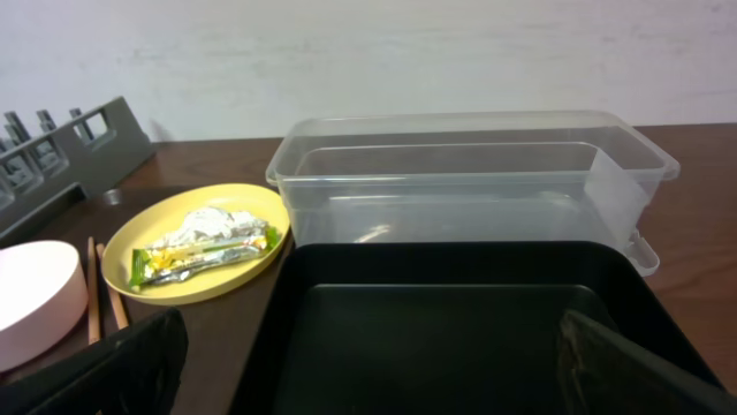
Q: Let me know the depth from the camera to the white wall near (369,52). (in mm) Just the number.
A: 542
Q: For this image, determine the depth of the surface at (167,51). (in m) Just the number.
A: 0.568
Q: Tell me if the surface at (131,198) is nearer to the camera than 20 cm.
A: no
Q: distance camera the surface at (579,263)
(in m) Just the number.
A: 0.297
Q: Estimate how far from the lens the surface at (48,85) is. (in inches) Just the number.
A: 24.2
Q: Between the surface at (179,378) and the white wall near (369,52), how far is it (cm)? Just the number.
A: 52.4
